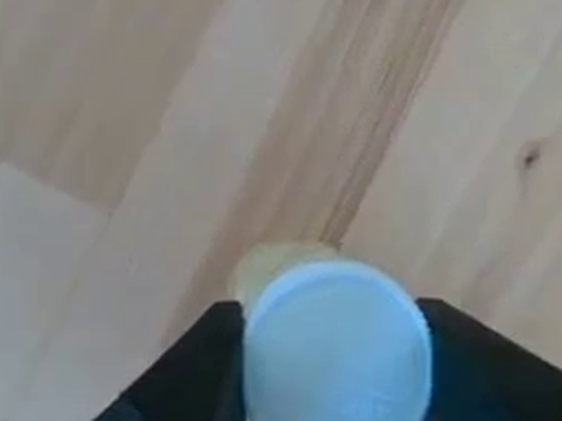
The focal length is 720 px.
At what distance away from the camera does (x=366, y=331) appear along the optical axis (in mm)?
92

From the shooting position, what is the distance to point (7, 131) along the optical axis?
0.500 ft

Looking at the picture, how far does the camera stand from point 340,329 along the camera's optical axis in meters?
0.092

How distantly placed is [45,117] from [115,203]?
0.024 metres

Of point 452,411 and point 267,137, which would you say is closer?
point 452,411

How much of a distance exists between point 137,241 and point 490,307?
79mm

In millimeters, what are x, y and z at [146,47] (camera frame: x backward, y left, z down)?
(-153, 29, -35)

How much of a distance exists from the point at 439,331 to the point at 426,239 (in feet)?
0.218

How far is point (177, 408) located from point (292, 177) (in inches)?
3.56

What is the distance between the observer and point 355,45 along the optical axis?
0.156 m

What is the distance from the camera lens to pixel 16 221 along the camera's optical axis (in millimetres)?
153

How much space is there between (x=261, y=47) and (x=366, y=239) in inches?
1.87

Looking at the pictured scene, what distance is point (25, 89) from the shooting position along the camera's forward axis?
152mm

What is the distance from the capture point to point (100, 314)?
154 mm

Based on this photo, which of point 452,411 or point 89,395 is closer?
point 452,411

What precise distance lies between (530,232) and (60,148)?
104 millimetres

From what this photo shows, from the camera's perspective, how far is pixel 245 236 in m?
0.155

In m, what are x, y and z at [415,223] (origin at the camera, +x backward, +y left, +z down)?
(-0.157, -0.029, 0.003)

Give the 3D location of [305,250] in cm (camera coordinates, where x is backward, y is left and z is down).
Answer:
(-15.3, -0.5, 0.8)

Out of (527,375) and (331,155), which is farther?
(331,155)

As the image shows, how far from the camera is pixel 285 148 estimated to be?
0.510ft
